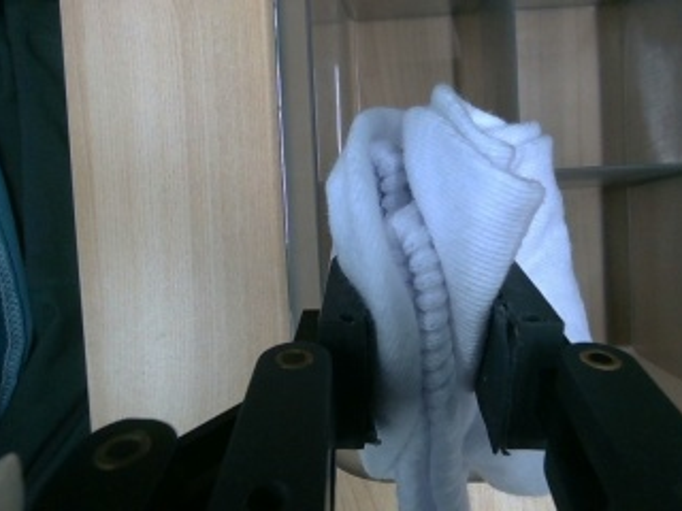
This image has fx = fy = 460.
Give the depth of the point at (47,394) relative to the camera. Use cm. About 24.9 cm.
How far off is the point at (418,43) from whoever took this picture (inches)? Approximately 7.7 in.
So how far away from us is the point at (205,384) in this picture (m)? Maybe 0.213 m.
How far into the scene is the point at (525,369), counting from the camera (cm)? 7.1 cm.
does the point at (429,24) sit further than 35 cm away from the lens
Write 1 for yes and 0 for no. 0
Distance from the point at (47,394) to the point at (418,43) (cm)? My estimate is 25.0 cm.
